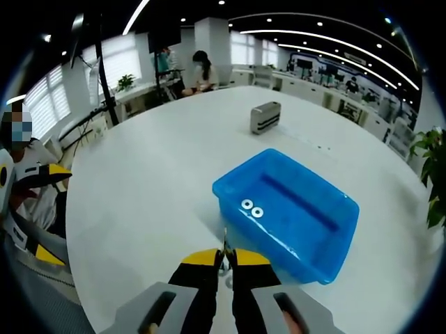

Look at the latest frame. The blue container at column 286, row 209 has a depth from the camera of 19.5 cm.
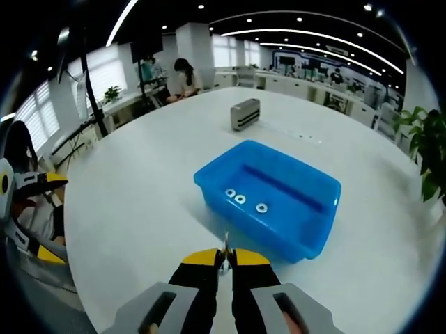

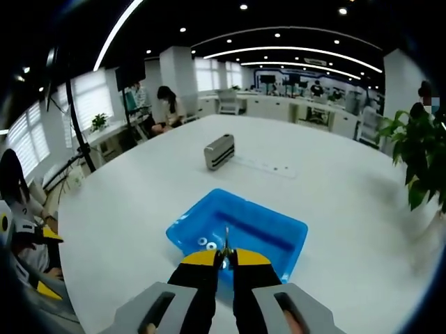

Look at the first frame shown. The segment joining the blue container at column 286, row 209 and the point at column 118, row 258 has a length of 24.8 cm.
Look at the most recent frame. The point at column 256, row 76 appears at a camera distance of 524.7 cm.
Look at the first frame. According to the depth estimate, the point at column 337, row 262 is 9.4 cm from the camera.
